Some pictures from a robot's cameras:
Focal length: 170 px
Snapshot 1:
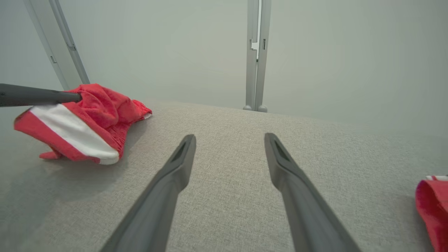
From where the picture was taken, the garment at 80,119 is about twenty centimetres away.
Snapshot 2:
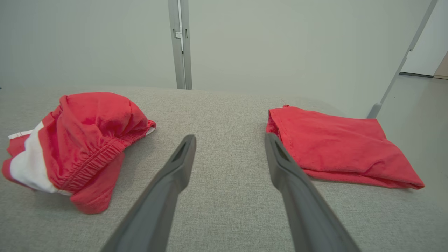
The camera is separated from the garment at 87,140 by eighteen centimetres.
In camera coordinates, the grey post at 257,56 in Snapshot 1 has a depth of sixty-seven centimetres.
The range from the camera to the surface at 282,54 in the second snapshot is seventy-seven centimetres.
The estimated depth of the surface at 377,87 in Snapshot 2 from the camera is eighty-two centimetres.
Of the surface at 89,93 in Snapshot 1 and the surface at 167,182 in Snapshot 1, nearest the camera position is the surface at 167,182 in Snapshot 1.
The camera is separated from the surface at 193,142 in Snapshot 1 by ten centimetres.
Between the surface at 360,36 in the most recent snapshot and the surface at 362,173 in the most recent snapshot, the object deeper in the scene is the surface at 360,36 in the most recent snapshot.
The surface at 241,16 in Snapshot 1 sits sixty-one centimetres from the camera.
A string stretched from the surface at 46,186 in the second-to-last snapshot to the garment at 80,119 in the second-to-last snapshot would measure fourteen centimetres.
